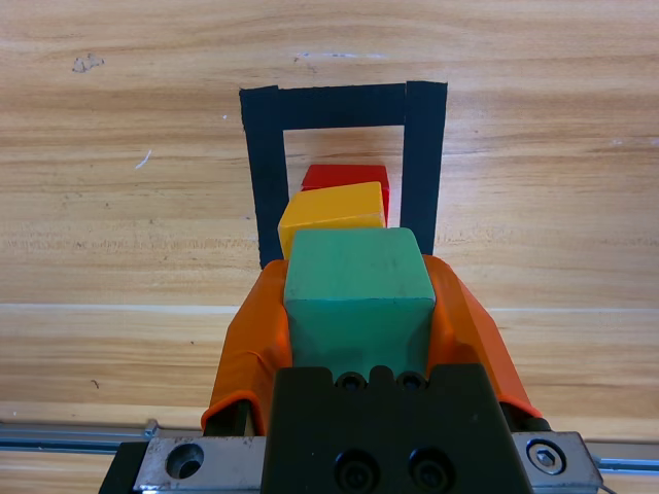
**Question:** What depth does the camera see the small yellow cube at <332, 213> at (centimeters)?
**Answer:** 14.8 centimeters

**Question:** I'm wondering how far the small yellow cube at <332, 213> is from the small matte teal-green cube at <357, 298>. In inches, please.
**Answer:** 1.8 inches

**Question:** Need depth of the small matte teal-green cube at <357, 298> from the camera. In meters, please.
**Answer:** 0.110 meters

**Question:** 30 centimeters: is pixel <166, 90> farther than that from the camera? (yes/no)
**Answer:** no

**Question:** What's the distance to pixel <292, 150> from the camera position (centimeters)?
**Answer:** 21.4 centimeters

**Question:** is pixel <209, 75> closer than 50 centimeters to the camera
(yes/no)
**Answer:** yes

